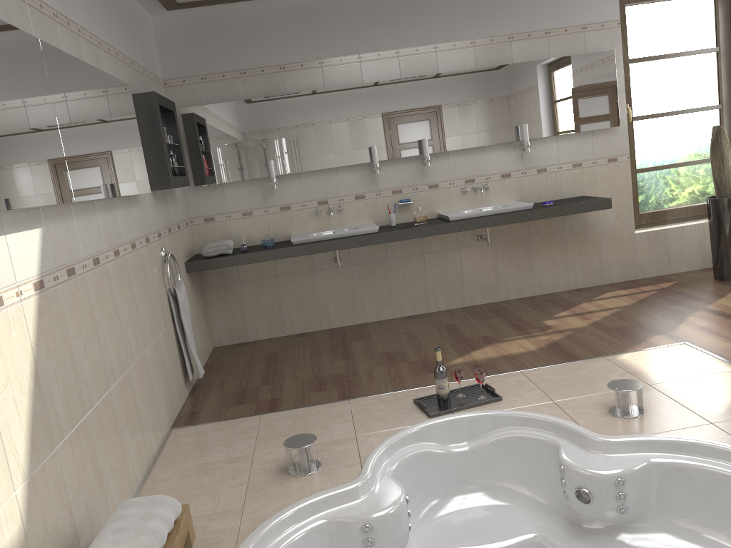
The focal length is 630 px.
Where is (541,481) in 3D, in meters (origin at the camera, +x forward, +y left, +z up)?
(2.96, -0.82, -0.97)

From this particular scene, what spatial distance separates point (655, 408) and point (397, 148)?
2.84m

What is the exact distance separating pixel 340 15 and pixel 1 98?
11.2 feet

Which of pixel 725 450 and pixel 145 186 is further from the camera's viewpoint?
pixel 145 186

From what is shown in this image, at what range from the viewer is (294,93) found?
485cm

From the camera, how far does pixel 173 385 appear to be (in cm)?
375

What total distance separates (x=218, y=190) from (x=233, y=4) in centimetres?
139

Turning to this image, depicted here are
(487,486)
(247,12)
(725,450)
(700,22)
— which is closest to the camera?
(725,450)

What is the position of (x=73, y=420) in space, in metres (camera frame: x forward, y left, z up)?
(2.29, 1.06, -0.53)

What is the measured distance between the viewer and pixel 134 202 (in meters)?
3.52

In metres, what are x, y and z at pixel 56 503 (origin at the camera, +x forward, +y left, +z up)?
(2.06, 1.01, -0.75)

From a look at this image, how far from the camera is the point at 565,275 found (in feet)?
17.6

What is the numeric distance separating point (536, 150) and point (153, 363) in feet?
11.3

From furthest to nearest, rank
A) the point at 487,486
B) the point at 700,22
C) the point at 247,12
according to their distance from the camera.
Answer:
1. the point at 700,22
2. the point at 247,12
3. the point at 487,486

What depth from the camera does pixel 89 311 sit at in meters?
2.61

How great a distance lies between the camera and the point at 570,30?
505 centimetres

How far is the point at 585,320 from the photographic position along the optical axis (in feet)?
14.6

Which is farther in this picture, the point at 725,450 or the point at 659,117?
the point at 659,117

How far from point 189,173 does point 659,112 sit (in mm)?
3964

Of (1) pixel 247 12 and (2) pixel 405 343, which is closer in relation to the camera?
(2) pixel 405 343

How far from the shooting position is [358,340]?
15.7ft

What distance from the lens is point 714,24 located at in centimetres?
534

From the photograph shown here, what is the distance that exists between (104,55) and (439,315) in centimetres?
308
